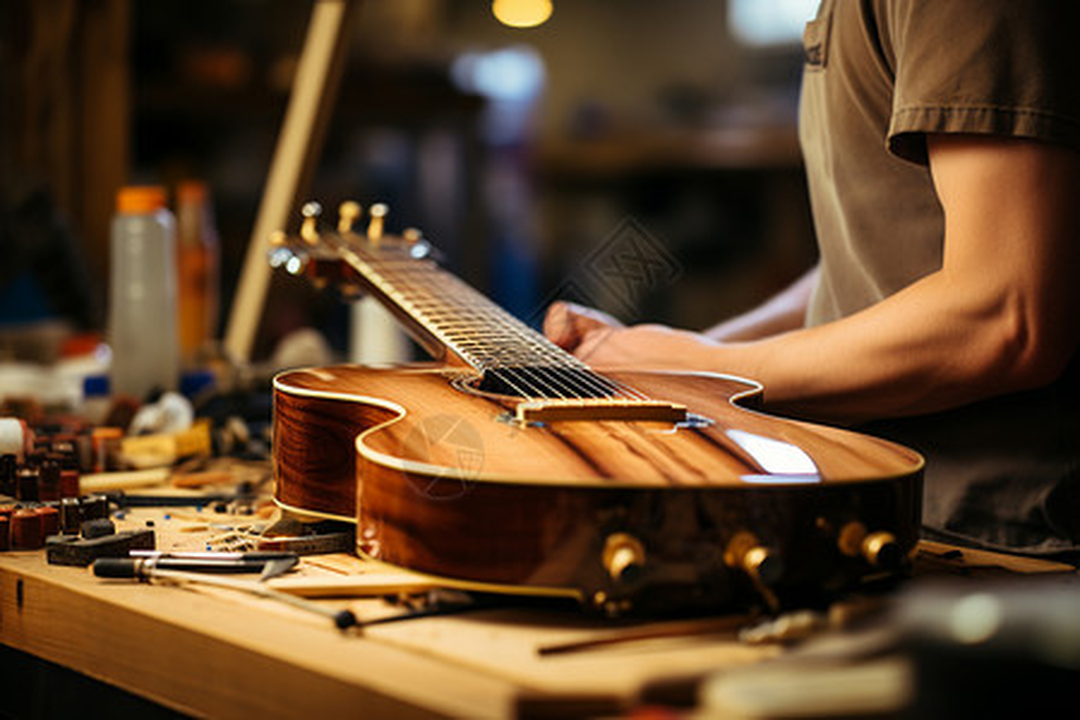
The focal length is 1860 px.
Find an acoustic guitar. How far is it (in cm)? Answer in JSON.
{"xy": [570, 459], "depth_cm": 132.6}
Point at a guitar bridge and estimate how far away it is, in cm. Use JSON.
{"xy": [598, 411], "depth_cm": 144.6}
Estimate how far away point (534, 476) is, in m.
1.29
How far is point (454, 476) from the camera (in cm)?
130.5
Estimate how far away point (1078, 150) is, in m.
1.47
